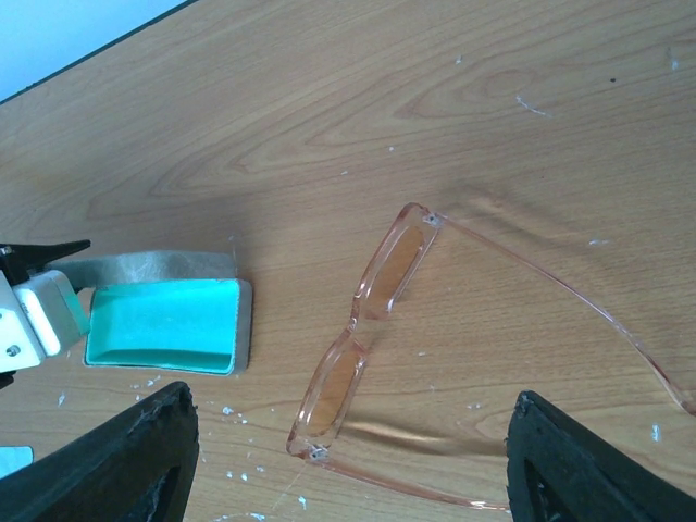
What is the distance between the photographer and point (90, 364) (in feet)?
1.139

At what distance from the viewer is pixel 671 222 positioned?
19.8 centimetres

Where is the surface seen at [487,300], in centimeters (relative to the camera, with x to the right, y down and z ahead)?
(7.5, 2.2, 22.8)

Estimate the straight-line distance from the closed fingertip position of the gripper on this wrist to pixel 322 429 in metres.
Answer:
0.174

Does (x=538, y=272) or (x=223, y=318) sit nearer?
(x=538, y=272)

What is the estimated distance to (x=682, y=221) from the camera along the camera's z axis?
0.643 ft

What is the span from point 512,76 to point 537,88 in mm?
17

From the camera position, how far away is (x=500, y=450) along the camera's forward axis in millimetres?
209

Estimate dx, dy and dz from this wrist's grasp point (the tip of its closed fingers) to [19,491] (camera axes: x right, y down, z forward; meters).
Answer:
(-0.042, -0.004, -0.043)

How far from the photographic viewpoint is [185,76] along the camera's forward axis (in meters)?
0.400

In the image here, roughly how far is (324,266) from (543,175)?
141 millimetres

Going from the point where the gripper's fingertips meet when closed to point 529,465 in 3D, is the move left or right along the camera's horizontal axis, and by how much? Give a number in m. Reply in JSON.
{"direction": "right", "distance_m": 0.035}

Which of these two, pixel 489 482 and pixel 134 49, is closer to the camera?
pixel 489 482

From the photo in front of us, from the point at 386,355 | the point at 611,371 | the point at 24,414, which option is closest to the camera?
the point at 611,371

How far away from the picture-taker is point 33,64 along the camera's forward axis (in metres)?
0.548

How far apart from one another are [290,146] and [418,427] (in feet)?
0.697

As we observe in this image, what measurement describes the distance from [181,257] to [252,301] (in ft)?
0.215

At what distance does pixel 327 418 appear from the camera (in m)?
0.254

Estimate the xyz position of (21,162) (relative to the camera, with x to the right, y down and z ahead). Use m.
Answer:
(-0.399, -0.118, 0.513)

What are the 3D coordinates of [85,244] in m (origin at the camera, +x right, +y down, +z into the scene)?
(-0.193, -0.011, 0.310)

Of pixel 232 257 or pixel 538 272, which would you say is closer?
pixel 538 272

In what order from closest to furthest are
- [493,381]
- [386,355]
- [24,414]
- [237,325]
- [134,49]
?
[493,381] < [386,355] < [237,325] < [24,414] < [134,49]

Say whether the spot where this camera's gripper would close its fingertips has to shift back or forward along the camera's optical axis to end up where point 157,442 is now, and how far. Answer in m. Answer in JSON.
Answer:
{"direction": "back", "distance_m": 0.017}

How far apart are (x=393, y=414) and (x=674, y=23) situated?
0.253m

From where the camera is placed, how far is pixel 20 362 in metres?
0.207

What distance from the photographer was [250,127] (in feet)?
1.124

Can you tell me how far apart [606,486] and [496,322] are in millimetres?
168
